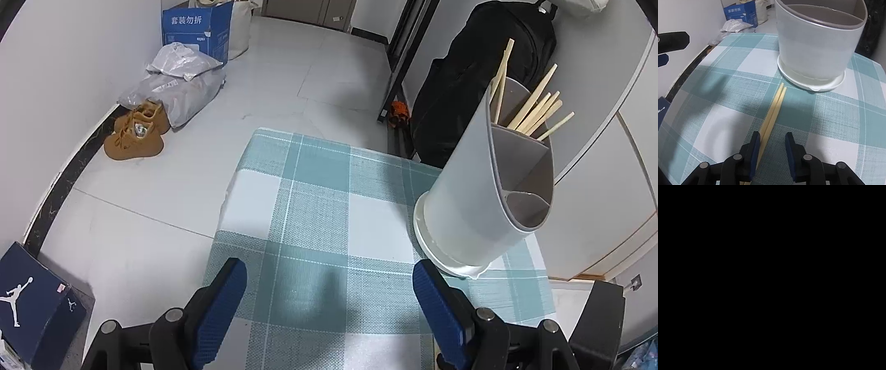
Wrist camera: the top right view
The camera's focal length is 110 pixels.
1. Estimate how far from the lens the checked tablecloth at (834, 117) is.
About 13.2 cm
2. Quick one: depth of the holder at (816, 38)?
About 9.3 cm
3. How much distance separates the camera from the point at (762, 100)?
About 15.5 cm
4. So how far away from us is the point at (857, 55) in this picture?
About 21.1 cm
5. Distance of the point at (747, 165) from the lens?
About 6.3 cm
6. Camera distance of the point at (789, 68)?
About 15.6 cm
7. I'm trying to figure out how much farther back the point at (735, 36) is than the point at (689, 136). Any idea?
About 15.4 cm
